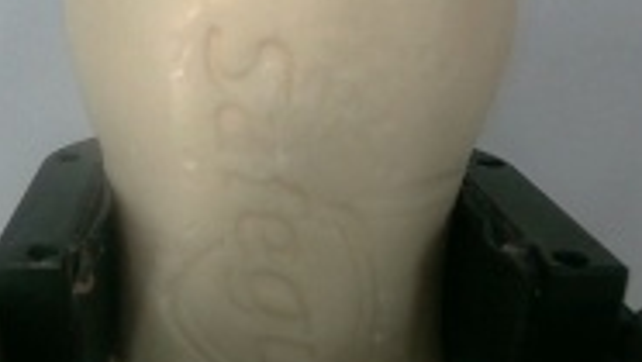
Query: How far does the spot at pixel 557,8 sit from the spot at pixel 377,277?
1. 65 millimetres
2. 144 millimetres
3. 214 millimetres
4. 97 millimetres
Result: 1.
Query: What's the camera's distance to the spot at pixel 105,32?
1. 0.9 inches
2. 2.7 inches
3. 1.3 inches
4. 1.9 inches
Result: 2.
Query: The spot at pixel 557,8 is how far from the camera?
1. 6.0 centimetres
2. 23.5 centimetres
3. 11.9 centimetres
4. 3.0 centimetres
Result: 3.
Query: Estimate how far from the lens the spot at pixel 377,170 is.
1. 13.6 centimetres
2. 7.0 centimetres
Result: 2.
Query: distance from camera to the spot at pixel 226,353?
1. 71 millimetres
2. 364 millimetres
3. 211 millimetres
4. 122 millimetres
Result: 1.
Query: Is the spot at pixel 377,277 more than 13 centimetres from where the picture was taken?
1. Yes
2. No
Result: 2.
